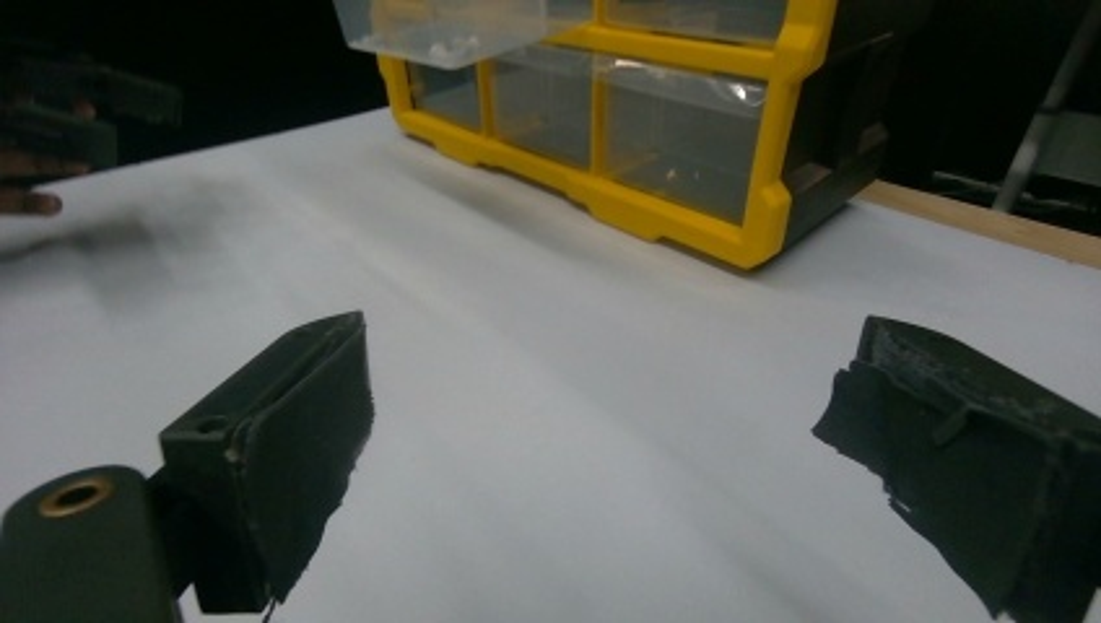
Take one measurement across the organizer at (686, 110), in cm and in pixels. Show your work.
Physical size ≈ 38.7 cm
Edges: (408, 133), (884, 133)
Apparent size = 884 − 408 = 476 px
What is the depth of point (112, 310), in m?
0.330
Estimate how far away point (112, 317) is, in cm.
32.3
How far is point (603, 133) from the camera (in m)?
0.369
